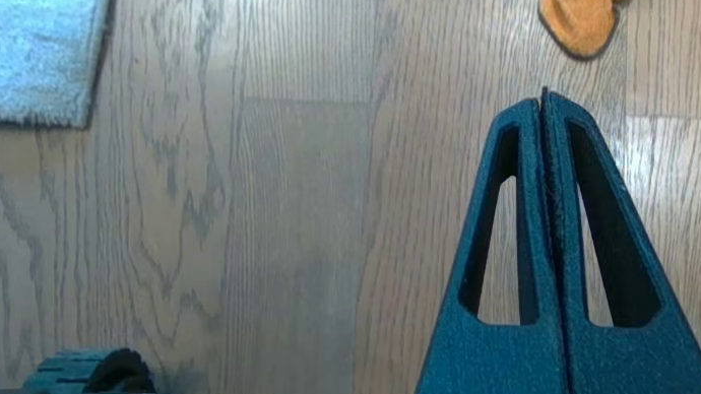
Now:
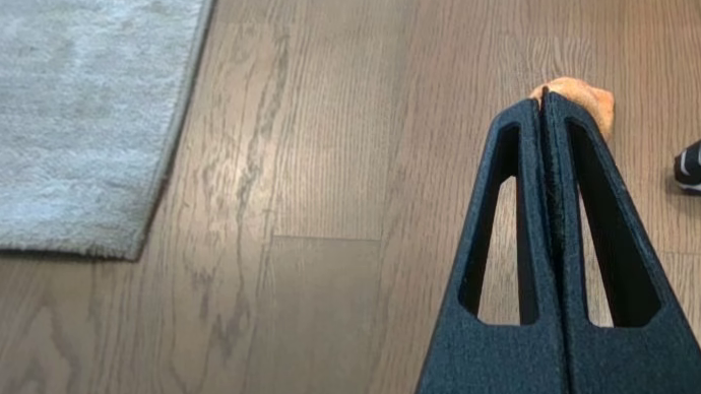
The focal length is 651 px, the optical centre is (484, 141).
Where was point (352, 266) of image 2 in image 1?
[338, 134]
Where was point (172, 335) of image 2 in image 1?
[139, 213]
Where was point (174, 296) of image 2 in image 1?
[135, 168]
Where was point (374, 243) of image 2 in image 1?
[362, 106]
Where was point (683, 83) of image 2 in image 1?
out of view
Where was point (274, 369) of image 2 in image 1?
[258, 249]
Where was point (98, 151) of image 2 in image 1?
out of view
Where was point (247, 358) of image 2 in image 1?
[226, 238]
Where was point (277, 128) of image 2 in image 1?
out of view
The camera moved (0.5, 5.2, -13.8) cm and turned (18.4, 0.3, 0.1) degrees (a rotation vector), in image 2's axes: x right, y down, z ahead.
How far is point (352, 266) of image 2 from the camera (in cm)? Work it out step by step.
In image 1: (338, 134)
Lens distortion: small
Corrected for the turn = (338, 134) rotated by (-18.4, -0.3, -0.1) degrees = (327, 350)
Parallax in y = 350 - 266 = 84 px
Pixels from centre = 350 - 141 = 209 px
Depth = (focal length * move down - pixels from centre * move ahead) / parallax = (651 * 5.2 - 209 * (-13.8)) / 84 = (3385.2 - (-2884.2)) / 84 = 6269.4 / 84 = 74.6 cm
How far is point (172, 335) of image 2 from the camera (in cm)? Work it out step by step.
In image 1: (139, 213)
Lens distortion: small
Corrected for the turn = (139, 213) rotated by (-18.4, -0.3, -0.1) degrees = (102, 442)
Parallax in y = 442 - 335 = 107 px
Pixels from centre = 442 - 141 = 301 px
Depth = (focal length * move down - pixels from centre * move ahead) / parallax = (651 * 5.2 - 301 * (-13.8)) / 107 = (3385.2 - (-4153.8)) / 107 = 7539 / 107 = 70.5 cm
